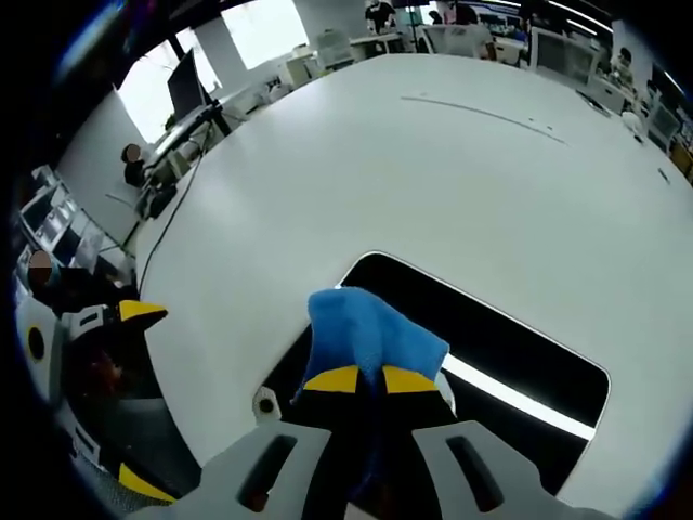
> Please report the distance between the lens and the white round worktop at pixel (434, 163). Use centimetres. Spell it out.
twenty-two centimetres
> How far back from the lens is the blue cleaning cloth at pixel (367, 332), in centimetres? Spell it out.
eleven centimetres
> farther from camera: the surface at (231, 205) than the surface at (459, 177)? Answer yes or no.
yes
